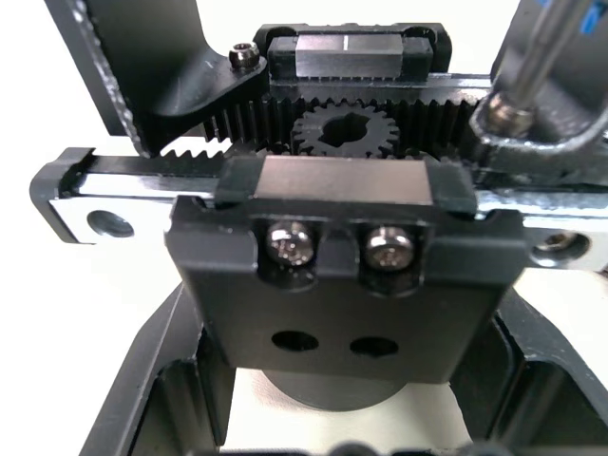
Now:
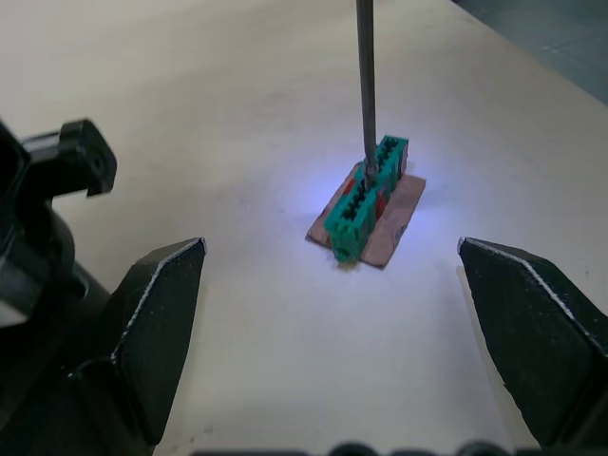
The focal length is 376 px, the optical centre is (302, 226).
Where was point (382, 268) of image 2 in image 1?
out of view
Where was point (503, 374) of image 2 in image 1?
on the gripper
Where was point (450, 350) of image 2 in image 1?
out of view
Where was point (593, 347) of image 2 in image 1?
on the gripper
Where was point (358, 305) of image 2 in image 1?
out of view
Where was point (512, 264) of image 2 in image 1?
on the gripper
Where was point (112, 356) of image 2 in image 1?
on the gripper
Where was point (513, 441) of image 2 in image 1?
out of view
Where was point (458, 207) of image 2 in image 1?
out of view
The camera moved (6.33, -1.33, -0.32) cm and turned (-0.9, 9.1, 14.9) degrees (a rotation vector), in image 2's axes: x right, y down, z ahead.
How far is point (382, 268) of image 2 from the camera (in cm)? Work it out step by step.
Match in image 1: out of view, so can't triangulate
Estimated depth ≈ 11.2 cm
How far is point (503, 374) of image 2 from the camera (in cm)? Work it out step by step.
Match in image 1: it moves with the camera, so can't triangulate
Estimated depth ≈ 7.9 cm
